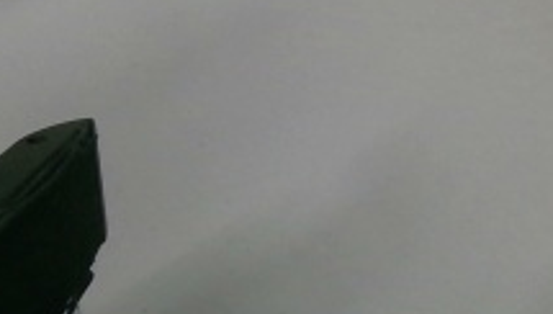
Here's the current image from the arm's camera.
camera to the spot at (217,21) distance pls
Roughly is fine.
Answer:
~7 inches.
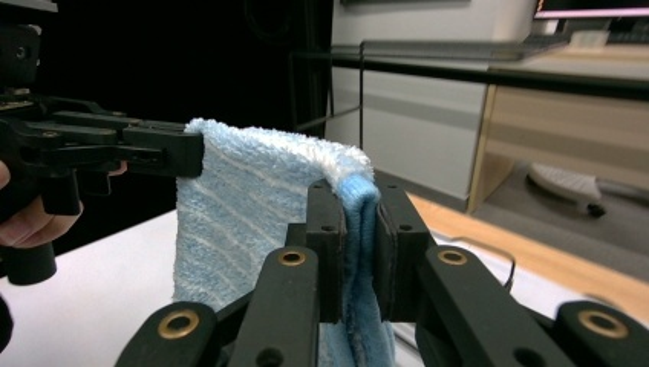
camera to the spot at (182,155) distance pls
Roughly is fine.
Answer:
~7 inches.
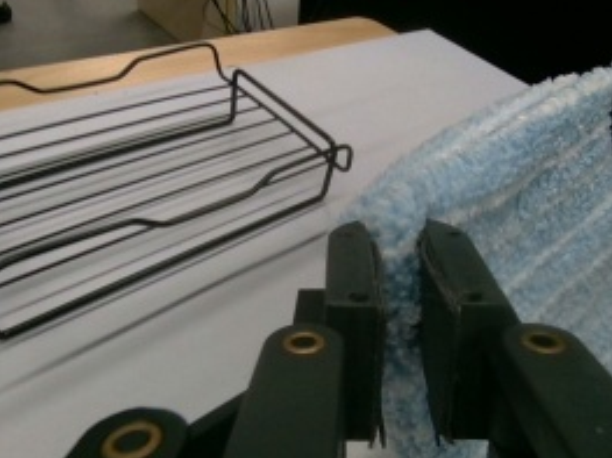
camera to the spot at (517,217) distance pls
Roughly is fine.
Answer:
~5 inches.
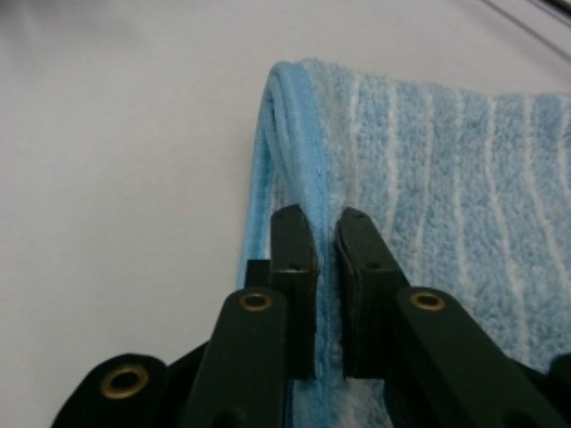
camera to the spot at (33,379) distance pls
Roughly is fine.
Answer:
~5 inches.
